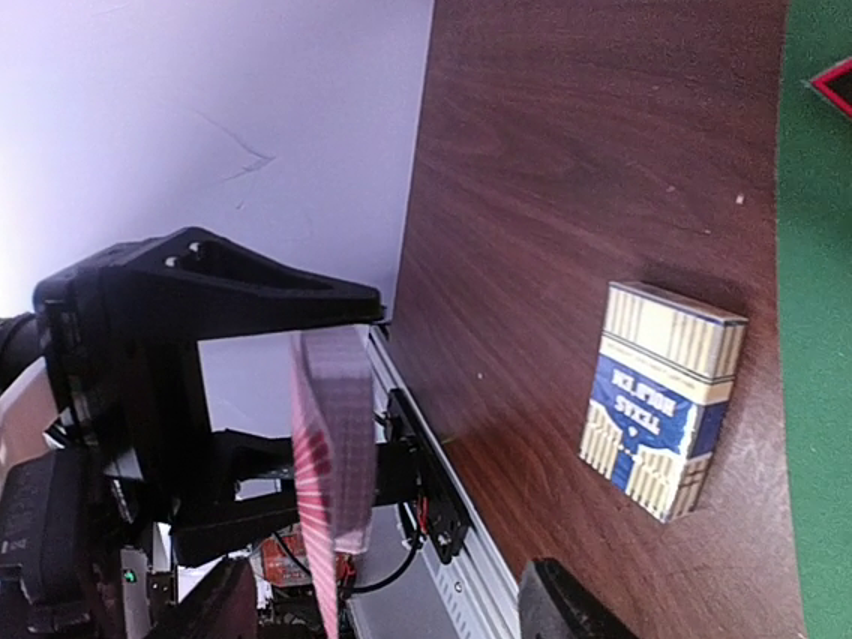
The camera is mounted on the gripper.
Give me the in-plane correction for aiming the gripper at the blue-and-yellow card box at x=669, y=347. Give it in centimetres. Reply in plain English. Go 11.5cm right and 0.3cm up.
How far ahead, along the approach direction, is the blue-and-yellow card box at x=669, y=347 from the gripper fingers in centimetres? Reply in plain English. 10.0cm along the approach axis.
